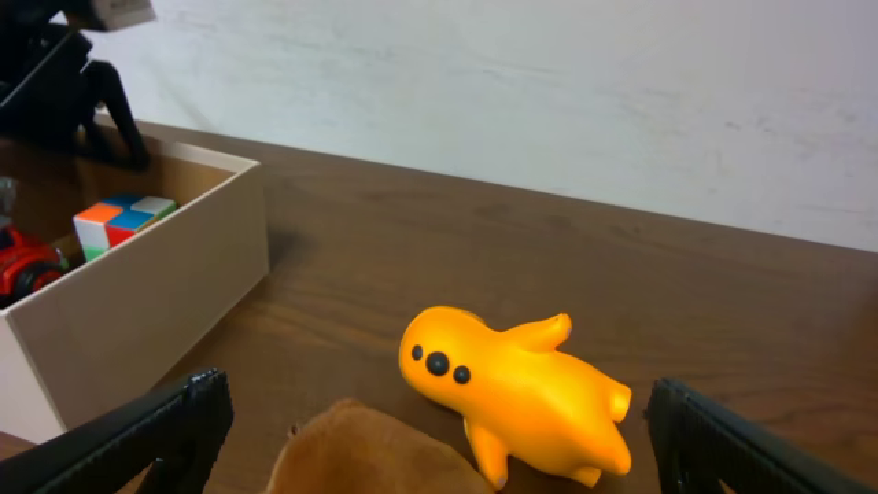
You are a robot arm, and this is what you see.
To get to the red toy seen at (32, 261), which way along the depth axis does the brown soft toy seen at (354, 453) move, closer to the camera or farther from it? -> Farther.
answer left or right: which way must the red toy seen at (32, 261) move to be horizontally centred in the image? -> Right.
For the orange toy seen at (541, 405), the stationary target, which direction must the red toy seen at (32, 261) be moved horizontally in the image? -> Right.
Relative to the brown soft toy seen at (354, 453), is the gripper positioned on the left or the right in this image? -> Right.
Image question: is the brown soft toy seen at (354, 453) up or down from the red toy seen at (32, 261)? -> Down.
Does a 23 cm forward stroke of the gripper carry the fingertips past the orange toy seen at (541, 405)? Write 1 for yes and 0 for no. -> 1
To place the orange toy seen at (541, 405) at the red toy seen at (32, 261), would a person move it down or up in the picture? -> Up.
